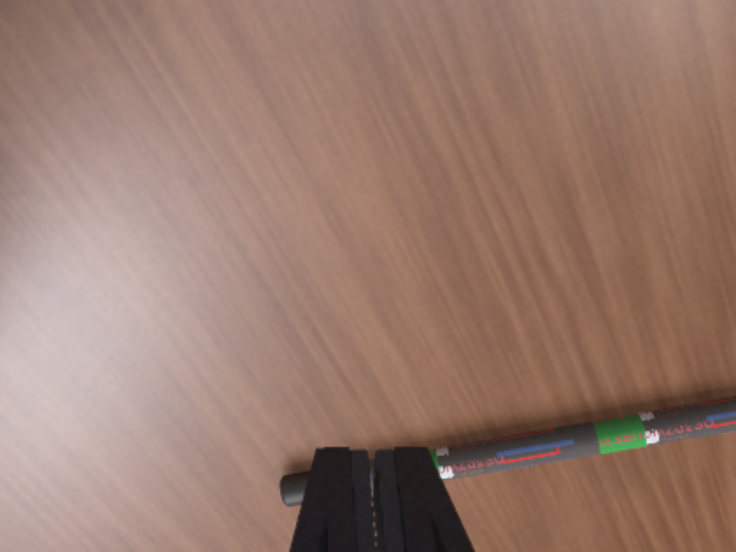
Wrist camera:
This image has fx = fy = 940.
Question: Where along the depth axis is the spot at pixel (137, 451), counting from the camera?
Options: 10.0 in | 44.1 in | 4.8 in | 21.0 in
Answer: 10.0 in

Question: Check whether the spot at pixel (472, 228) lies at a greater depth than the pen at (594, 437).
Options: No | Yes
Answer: No

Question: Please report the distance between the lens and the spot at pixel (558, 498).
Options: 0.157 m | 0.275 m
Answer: 0.275 m

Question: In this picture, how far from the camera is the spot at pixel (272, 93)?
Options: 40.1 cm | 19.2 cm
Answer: 19.2 cm

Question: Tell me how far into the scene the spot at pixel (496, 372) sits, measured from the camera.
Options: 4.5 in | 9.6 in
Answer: 9.6 in

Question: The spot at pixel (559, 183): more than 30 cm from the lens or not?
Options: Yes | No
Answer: No

